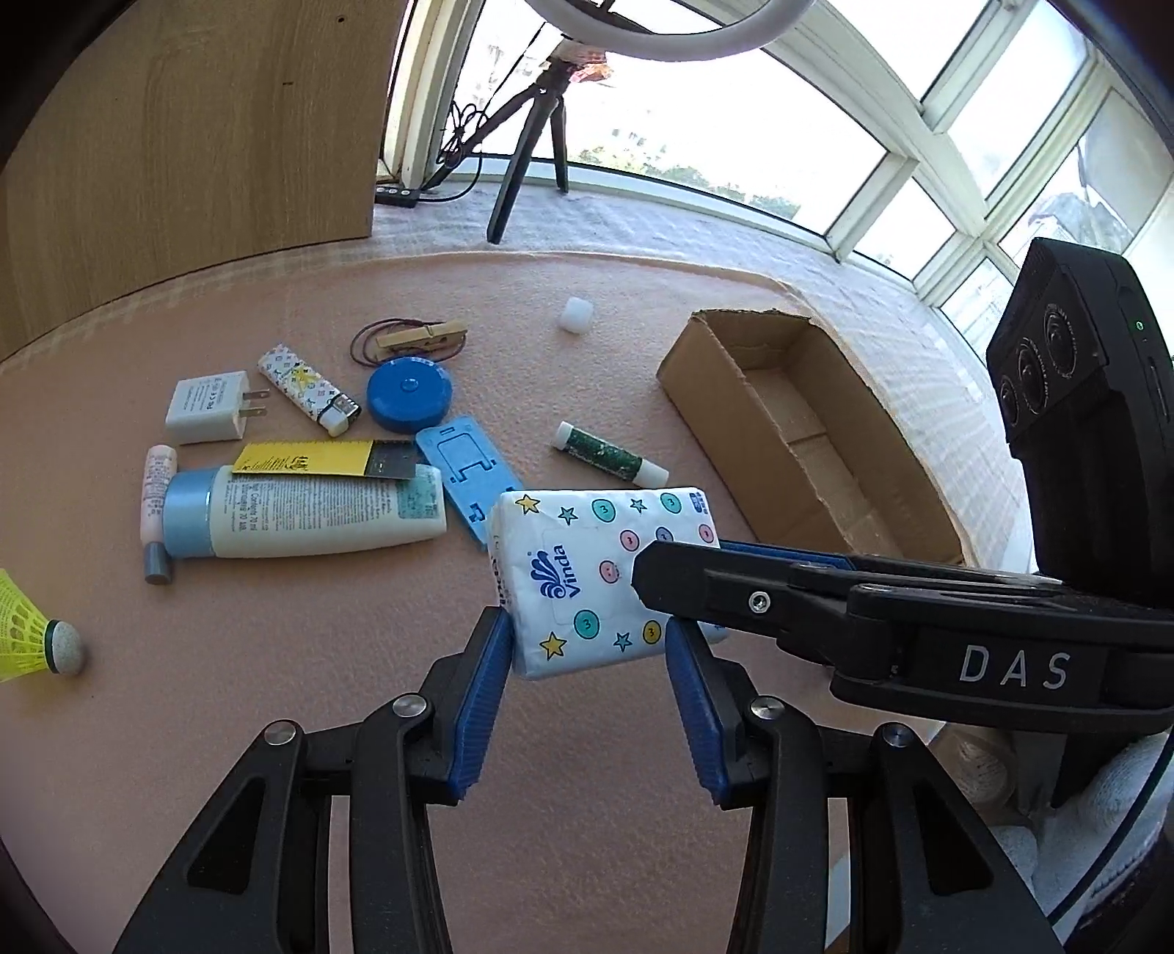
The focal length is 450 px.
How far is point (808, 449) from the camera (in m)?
0.349
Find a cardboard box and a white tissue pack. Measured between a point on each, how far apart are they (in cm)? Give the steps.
Cardboard box: at (853, 465), depth ~ 35.7 cm
White tissue pack: at (564, 551), depth ~ 12.4 cm
Gap across the image ~ 24.9 cm
Depth gap = 35.7 - 12.4 = 23.3 cm
Distance = sqrt(gap across the image**2 + depth gap**2) = sqrt(24.9**2 + 23.3**2) = 34.1 cm
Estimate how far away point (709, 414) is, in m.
0.288
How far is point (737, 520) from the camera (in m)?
0.285
